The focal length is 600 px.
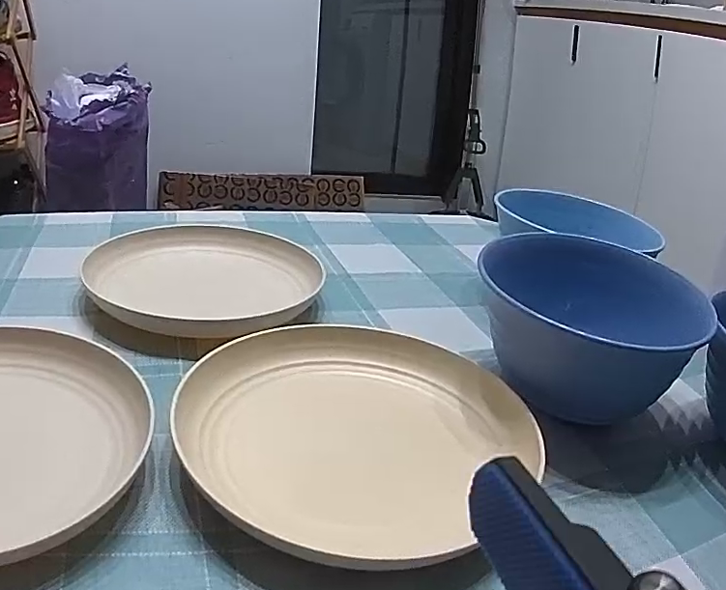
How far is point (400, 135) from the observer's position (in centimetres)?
219.4

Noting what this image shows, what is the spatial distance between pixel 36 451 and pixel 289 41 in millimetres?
1212

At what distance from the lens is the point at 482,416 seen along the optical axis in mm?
351

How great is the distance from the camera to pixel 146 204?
4.257 feet

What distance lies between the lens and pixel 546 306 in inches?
17.24

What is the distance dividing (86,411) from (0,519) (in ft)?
0.295

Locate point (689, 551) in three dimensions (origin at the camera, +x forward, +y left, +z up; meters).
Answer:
(0.272, -0.190, -0.138)

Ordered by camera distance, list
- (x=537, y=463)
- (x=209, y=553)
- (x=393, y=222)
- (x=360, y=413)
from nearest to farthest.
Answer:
(x=209, y=553) → (x=537, y=463) → (x=360, y=413) → (x=393, y=222)

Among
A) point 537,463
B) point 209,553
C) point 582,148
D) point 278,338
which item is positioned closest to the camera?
point 209,553

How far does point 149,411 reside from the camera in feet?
0.925

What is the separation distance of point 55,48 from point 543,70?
1.618 m

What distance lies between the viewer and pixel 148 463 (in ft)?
0.932

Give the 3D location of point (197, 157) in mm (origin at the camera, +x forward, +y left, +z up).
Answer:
(1323, 379, 323)

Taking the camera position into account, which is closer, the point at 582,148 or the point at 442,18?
the point at 582,148

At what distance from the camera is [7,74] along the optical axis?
3.000 ft

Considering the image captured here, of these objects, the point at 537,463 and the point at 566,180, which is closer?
the point at 537,463

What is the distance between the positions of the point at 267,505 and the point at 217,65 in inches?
47.01

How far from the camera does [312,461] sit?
0.300 meters

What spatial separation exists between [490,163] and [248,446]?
2.168 m

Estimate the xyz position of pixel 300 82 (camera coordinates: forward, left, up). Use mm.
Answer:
(1330, 133, 498)

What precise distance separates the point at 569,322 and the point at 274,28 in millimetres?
1083

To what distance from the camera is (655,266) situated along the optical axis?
16.22 inches
